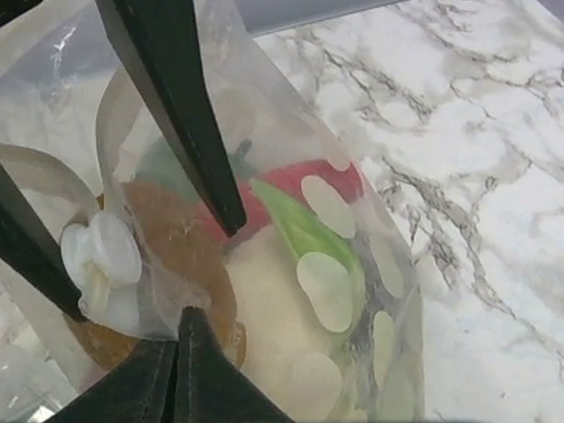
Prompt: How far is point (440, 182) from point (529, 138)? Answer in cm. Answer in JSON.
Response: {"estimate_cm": 8.6}

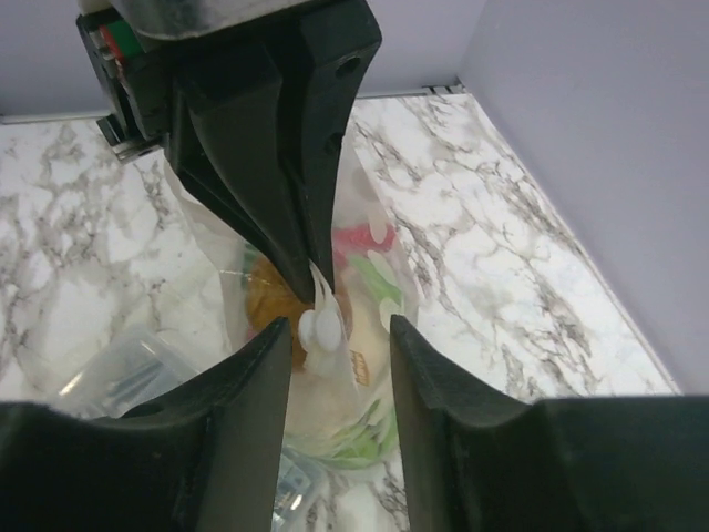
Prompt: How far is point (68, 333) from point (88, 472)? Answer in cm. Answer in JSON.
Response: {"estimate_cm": 41.5}

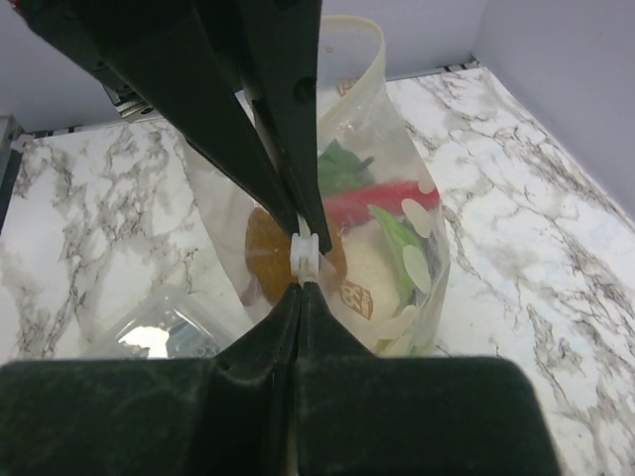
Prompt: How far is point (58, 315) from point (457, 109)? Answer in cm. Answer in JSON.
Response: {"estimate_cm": 56.6}

